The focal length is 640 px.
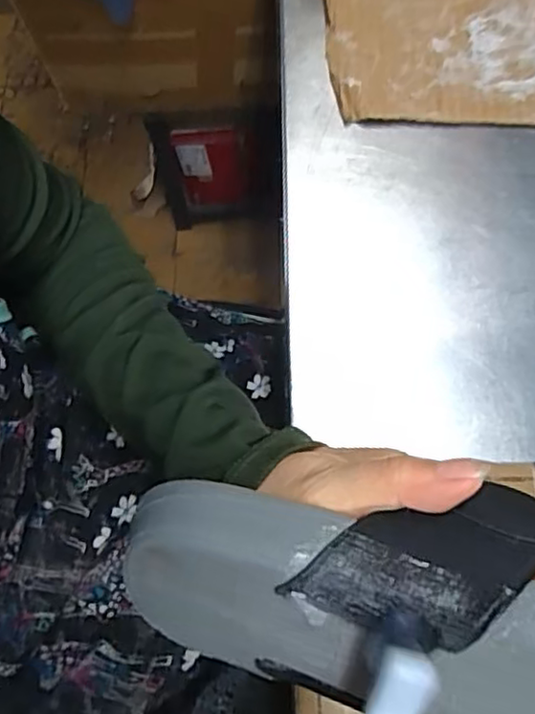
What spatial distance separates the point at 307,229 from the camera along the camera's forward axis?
418mm

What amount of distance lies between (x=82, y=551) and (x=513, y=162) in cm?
36.7

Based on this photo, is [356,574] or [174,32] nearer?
[356,574]

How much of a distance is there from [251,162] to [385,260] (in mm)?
768

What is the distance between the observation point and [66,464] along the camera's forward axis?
0.38 meters

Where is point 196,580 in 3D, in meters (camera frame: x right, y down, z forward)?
(-0.025, 0.077, 0.232)

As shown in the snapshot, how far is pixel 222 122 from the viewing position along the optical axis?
0.94 m

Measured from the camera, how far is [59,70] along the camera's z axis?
77.6 cm

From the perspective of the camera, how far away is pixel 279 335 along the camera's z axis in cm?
52.2

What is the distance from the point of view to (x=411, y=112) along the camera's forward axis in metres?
0.43

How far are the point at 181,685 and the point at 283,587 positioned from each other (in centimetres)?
25.4

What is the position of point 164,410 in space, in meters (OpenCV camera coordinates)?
(-0.046, 0.023, 0.284)

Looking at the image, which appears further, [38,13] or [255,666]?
[38,13]

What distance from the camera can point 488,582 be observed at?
20.8 centimetres

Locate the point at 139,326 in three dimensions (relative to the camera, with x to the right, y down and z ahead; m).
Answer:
(-0.064, -0.016, 0.315)

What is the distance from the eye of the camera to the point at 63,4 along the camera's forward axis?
0.66m

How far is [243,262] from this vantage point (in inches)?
50.05

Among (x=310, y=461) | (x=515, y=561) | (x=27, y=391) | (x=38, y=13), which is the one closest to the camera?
(x=515, y=561)

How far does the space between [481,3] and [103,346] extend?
36.7cm

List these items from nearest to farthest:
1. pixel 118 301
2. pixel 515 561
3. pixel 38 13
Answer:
pixel 515 561
pixel 118 301
pixel 38 13

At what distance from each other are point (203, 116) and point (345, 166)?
542 millimetres

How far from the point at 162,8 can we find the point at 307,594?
66.9cm

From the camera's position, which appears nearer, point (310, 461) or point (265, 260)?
point (310, 461)
